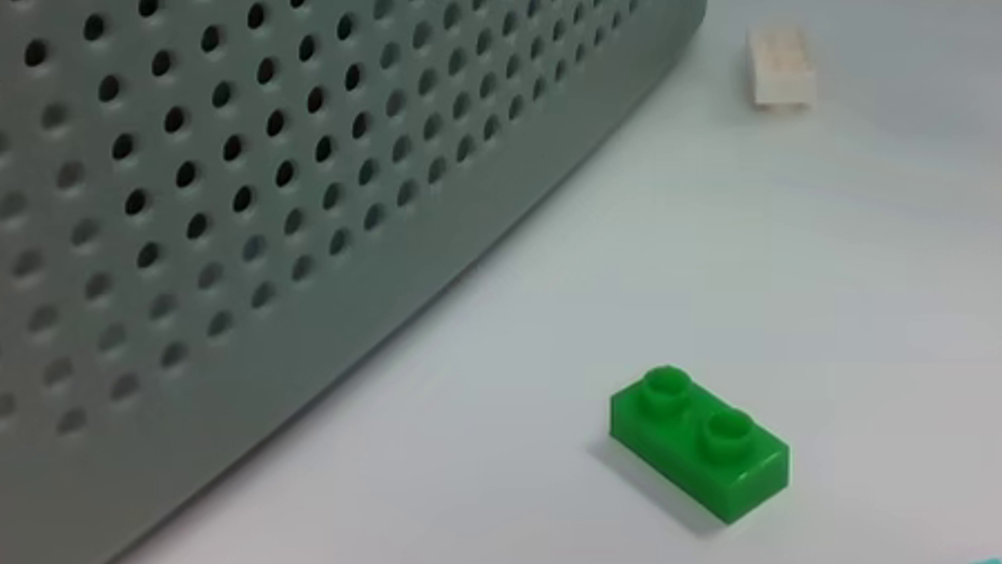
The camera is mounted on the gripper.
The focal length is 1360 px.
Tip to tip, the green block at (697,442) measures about 32 mm.
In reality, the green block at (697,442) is 18 mm wide.
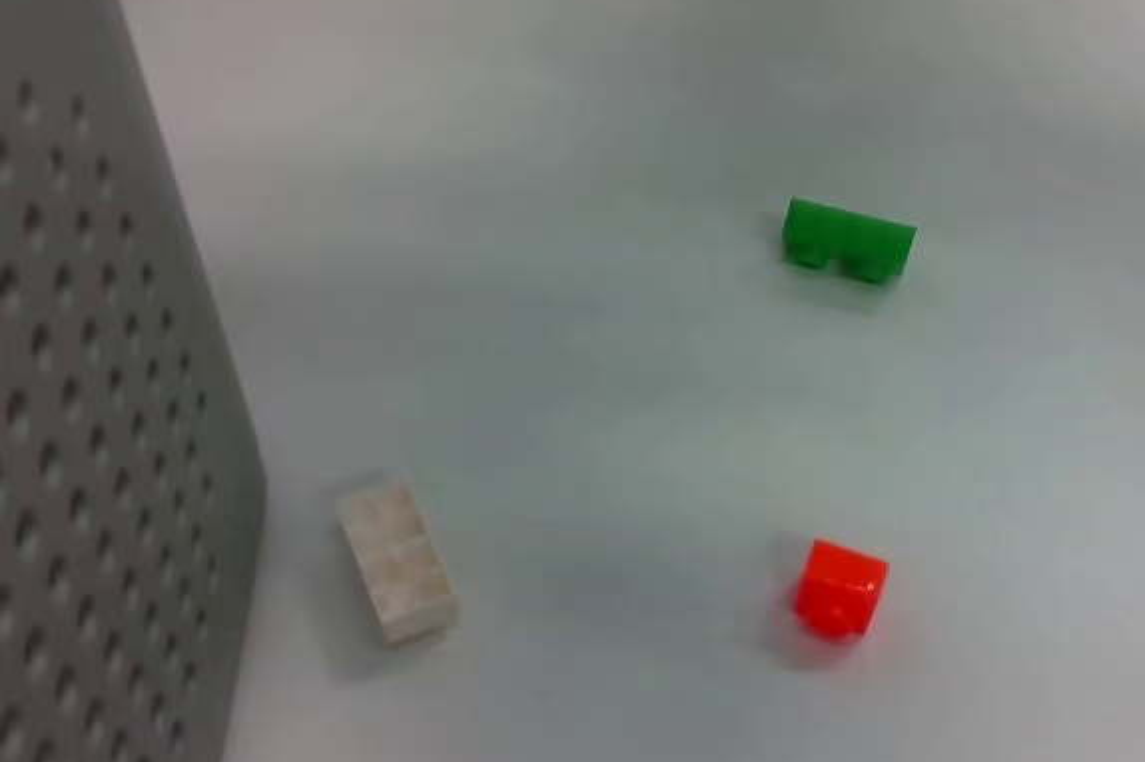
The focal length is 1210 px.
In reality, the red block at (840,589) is 15 mm wide.
